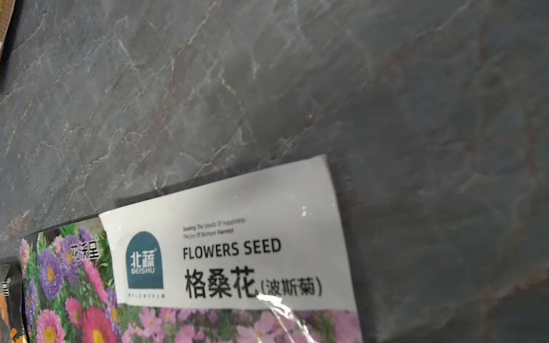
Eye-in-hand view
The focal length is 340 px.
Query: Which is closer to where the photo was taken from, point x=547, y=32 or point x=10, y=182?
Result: point x=547, y=32
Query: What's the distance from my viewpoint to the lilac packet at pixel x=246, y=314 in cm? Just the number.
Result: 11.7
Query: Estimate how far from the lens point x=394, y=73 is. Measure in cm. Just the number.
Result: 10.0
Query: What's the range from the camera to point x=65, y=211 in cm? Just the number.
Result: 17.9
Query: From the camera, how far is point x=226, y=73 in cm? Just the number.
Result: 12.6
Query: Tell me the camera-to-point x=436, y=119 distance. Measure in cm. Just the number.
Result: 9.6
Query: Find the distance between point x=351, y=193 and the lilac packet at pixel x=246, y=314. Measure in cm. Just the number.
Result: 5.3
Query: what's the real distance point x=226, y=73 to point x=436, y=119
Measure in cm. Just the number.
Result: 6.9
